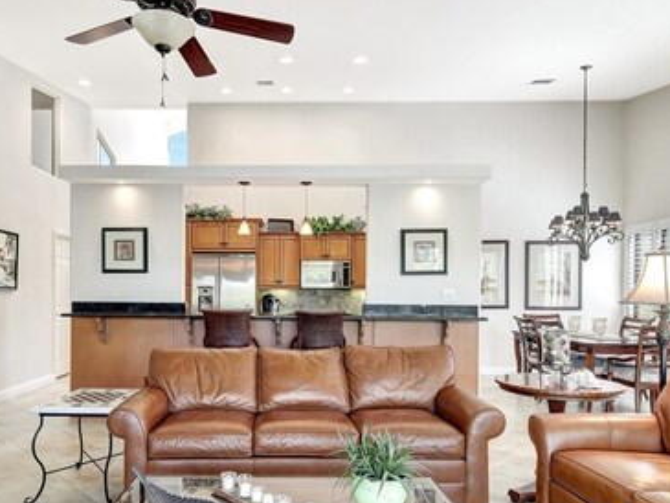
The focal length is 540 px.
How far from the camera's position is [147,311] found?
5.88m

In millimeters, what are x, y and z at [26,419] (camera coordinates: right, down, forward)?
(-3100, 1684, 4984)

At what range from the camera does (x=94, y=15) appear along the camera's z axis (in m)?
5.07

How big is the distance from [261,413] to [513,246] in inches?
230

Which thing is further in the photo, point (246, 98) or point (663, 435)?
point (246, 98)

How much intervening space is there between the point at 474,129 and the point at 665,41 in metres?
2.56

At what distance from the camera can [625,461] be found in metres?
2.51

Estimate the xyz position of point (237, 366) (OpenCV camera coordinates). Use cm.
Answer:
(-67, 78, 353)

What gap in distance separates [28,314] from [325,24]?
16.1 feet

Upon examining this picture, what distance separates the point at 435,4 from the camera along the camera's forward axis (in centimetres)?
515

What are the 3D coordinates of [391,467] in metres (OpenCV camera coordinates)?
(0.20, 0.80, 1.95)

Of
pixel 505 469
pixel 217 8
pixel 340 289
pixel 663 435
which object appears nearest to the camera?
pixel 663 435

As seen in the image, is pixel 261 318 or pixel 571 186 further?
pixel 571 186

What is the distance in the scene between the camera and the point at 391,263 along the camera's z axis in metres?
6.34

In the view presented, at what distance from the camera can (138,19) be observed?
2.63 metres

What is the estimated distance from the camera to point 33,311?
655 centimetres

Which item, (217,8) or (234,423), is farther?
(217,8)

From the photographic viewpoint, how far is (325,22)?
5.44 m

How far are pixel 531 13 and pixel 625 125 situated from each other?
3728mm

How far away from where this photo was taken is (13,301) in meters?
6.10

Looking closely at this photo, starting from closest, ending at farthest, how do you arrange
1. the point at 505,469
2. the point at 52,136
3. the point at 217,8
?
1. the point at 505,469
2. the point at 217,8
3. the point at 52,136

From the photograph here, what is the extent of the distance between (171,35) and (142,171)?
3388mm

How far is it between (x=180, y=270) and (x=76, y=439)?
224 centimetres
